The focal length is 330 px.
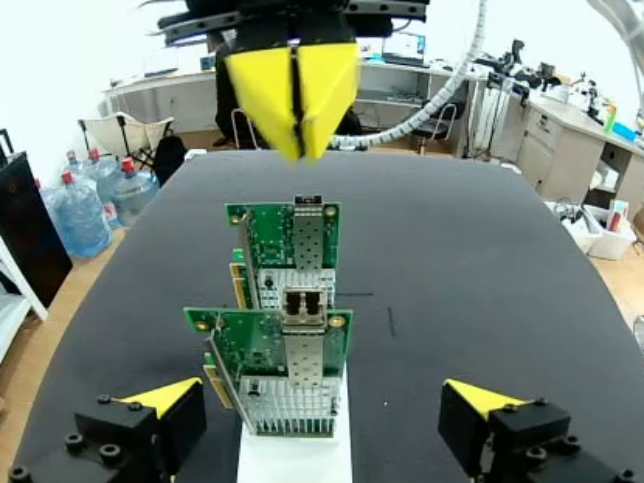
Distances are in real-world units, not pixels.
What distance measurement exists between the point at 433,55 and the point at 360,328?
2.828 metres

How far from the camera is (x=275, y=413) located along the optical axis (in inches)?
6.53

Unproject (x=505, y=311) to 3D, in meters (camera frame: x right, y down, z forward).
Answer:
(0.200, 0.073, 0.310)

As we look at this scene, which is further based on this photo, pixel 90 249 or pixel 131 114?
pixel 131 114

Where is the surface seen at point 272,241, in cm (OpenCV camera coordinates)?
(-2.9, 0.0, 19.1)

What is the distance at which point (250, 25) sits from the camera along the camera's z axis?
11.8cm

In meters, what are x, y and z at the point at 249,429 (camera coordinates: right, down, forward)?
(-0.048, 0.122, 0.185)

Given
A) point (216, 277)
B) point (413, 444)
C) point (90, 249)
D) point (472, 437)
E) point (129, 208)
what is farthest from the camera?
point (90, 249)

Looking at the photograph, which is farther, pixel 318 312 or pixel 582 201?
pixel 582 201

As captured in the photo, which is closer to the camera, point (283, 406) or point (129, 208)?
point (283, 406)

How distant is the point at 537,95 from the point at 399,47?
3.723 ft

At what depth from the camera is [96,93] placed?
191.6cm

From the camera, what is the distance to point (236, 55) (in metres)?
0.105

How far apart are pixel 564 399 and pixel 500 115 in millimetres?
2316

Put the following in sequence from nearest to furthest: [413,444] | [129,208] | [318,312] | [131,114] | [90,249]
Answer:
[318,312] < [413,444] < [129,208] < [90,249] < [131,114]

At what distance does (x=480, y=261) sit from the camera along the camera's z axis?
373mm

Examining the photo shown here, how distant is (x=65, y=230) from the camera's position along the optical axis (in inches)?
54.08

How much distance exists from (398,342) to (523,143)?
2064 mm

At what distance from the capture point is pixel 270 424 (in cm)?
17.9

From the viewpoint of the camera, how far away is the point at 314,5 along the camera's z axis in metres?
0.122

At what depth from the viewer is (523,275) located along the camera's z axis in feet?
1.164

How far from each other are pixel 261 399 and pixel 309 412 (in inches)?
1.09

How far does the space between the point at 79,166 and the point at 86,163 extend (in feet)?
0.149
